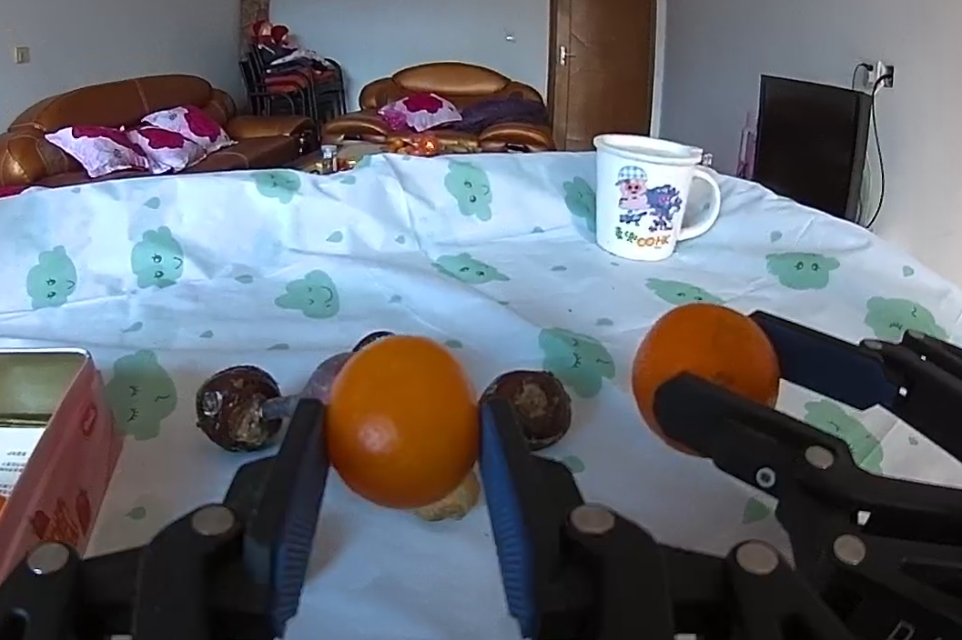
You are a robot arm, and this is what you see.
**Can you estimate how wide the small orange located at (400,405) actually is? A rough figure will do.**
Approximately 0.03 m

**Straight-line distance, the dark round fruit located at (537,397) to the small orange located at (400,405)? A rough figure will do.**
Approximately 0.14 m

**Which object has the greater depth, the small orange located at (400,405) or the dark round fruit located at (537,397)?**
The dark round fruit

